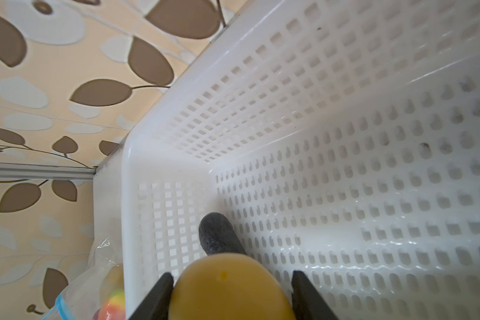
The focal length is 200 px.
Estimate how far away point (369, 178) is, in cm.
15.6
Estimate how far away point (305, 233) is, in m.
0.186
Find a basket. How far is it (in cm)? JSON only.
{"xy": [328, 129], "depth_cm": 17.7}
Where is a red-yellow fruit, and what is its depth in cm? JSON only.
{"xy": [230, 311], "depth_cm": 7.0}
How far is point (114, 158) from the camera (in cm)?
54.3
